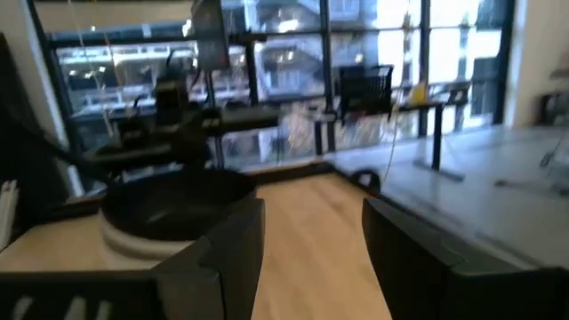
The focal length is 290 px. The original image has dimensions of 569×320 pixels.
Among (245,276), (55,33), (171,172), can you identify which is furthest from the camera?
(55,33)

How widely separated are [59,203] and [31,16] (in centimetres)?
351.7

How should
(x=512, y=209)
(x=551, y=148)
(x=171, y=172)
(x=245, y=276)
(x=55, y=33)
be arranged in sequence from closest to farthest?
(x=245, y=276)
(x=171, y=172)
(x=512, y=209)
(x=55, y=33)
(x=551, y=148)

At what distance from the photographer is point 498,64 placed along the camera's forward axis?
15.920 ft

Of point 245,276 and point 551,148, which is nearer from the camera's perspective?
point 245,276

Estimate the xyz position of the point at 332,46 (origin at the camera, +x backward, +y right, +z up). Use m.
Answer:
(-4.180, 0.610, 1.661)

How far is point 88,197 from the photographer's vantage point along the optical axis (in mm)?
752

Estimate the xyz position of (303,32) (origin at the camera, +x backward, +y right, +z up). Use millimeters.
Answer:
(-4036, 190, 1805)

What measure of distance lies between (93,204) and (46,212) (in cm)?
9.2

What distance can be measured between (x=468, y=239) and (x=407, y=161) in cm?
214.4

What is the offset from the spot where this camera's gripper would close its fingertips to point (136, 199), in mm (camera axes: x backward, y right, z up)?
(-209, -182, -25)

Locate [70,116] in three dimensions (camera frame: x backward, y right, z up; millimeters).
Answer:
(-3239, -2498, 499)

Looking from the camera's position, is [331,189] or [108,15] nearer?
[331,189]

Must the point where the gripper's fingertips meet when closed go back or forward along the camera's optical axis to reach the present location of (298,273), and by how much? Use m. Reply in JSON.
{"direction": "forward", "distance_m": 0.302}

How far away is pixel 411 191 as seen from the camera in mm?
3030

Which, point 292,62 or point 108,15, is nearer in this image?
point 108,15

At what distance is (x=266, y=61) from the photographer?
13.236 feet

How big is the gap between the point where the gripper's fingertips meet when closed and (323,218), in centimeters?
47.6

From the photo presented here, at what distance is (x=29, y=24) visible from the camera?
9.514 ft

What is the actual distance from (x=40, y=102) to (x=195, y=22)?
101.29 inches

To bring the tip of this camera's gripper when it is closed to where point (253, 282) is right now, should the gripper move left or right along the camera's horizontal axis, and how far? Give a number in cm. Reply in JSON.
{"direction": "left", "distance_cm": 2.1}

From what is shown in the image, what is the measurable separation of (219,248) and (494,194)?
3.37m

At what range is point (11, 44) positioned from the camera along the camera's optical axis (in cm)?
274.0

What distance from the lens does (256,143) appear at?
385.7cm

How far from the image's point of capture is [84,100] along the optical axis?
327.7 cm

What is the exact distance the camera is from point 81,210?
68.3 cm

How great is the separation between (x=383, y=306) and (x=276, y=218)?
0.29 metres
